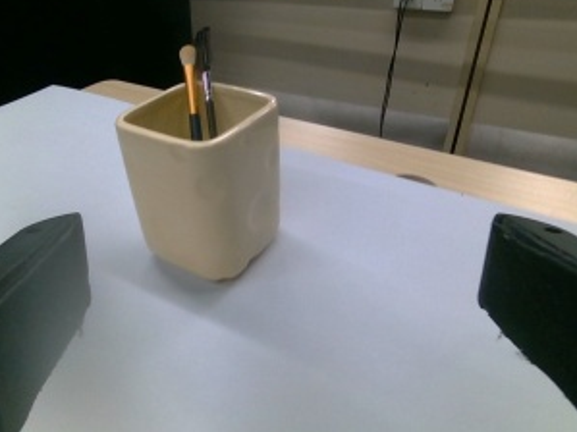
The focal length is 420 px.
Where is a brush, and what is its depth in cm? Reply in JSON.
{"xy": [188, 51], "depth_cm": 29.1}
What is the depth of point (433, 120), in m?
1.43
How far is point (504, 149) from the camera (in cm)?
136.2
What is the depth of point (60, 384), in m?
0.23
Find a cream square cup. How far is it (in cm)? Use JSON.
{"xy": [205, 184], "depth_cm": 23.5}
